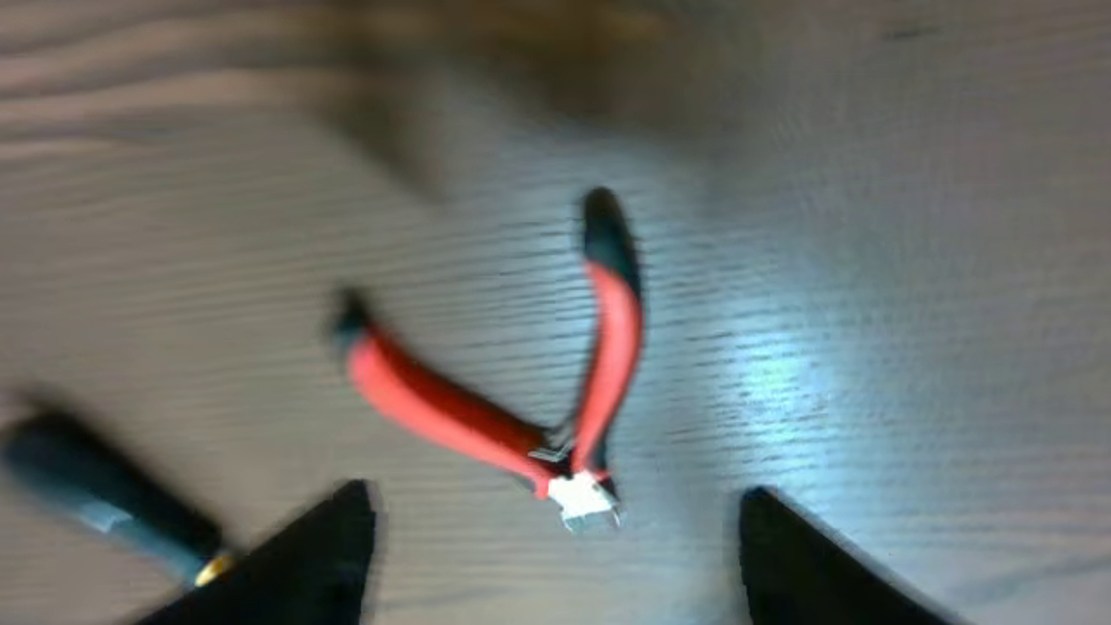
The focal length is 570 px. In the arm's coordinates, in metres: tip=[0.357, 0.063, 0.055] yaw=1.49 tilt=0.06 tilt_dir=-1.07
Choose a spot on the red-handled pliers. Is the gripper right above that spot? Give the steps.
Red-handled pliers: pixel (455, 408)
Spot straight below the gripper: (569, 323)
Offset right in the picture ≈ -0.033 m
Offset up in the picture ≈ -0.027 m
Picture right, in the arm's axes = (cos(yaw), sin(yaw)) = (cos(1.49), sin(1.49)) = (0.081, 0.997)
Picture up, in the arm's axes = (-sin(yaw), cos(yaw)) = (-0.997, 0.081)
Move = offset right × picture right + offset up × picture up = -0.033 × (0.081, 0.997) + (-0.027) × (-0.997, 0.081) = (0.024, -0.035) m
Goal = tip + move = (0.357, 0.063) + (0.024, -0.035) = (0.381, 0.028) m
Distance to move = √(0.024² + (-0.035)²) = 0.042 m
Lined up (within 0.02 m)? 0.042 ≥ 0.02, so no
